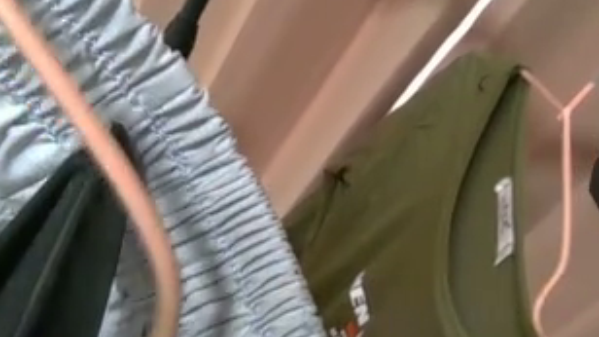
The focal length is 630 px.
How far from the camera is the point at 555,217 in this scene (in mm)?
553

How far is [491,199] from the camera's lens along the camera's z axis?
1.345 ft

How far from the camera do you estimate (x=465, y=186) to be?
0.44 meters

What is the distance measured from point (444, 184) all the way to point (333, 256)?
14.1 centimetres

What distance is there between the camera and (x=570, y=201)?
0.54 m

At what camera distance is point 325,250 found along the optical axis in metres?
0.57

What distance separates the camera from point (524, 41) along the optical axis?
0.53 meters

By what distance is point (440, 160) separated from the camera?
0.47 meters

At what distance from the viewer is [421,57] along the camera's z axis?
607mm

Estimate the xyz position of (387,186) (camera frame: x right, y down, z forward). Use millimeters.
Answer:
(74, 15, 526)

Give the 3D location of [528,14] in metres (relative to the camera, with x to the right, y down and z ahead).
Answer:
(0.189, -0.127, 0.518)

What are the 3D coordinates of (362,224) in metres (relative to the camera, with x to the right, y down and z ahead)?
(0.054, 0.048, 0.533)

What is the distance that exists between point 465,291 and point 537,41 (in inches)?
9.84

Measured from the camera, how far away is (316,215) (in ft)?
2.06
